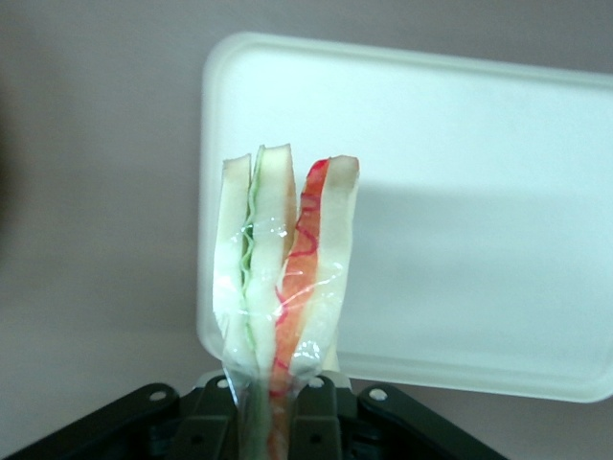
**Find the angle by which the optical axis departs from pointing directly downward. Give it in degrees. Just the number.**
17

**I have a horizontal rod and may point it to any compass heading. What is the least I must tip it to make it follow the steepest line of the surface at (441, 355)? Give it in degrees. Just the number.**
0

